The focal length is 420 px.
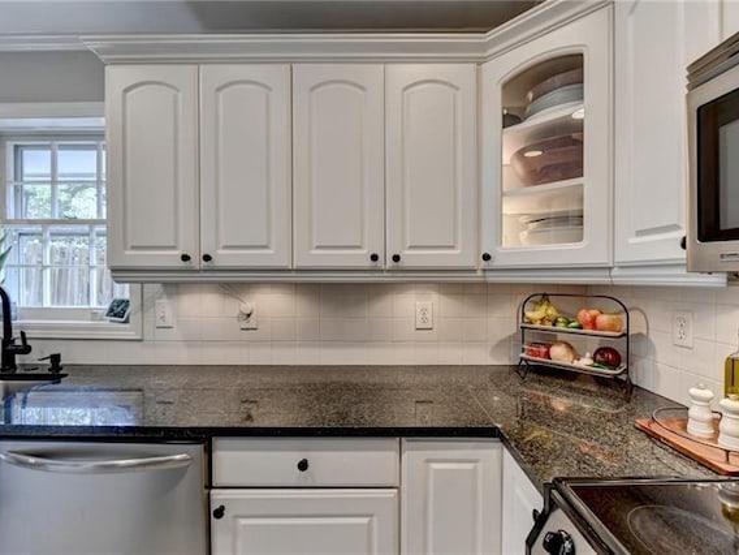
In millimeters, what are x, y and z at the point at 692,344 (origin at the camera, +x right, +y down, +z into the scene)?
(1008, 209, 1329)

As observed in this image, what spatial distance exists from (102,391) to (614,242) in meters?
1.79

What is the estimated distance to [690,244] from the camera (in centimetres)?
91

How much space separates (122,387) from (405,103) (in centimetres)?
148

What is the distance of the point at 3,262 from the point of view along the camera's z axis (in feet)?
6.36

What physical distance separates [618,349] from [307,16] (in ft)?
6.11

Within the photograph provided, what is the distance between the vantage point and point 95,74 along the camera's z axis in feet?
6.23

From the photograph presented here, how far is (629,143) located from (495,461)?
0.98 metres

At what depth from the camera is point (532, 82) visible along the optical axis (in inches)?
59.9

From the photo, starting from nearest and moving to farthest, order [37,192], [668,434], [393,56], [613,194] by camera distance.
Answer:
[668,434] → [613,194] → [393,56] → [37,192]

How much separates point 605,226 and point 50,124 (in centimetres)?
238

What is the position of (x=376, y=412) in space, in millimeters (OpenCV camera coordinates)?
(21, 415, 1300)

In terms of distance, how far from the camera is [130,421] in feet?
3.99

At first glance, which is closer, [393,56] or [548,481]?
[548,481]

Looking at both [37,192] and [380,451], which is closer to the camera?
[380,451]

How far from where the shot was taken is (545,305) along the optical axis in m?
1.72

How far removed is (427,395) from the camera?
148 cm

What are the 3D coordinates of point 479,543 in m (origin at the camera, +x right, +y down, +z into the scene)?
(0.31, 0.76, 1.21)

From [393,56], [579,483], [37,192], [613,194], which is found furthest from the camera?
[37,192]

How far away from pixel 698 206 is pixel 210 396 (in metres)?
1.47

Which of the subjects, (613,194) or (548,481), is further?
(613,194)

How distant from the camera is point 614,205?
128 centimetres

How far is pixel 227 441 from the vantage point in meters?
1.20
